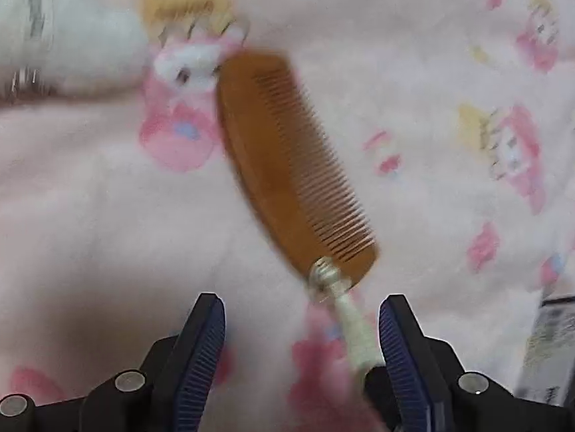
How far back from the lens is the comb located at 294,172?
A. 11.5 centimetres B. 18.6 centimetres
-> B.
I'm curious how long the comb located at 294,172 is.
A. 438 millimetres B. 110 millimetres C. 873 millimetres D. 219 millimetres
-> B.
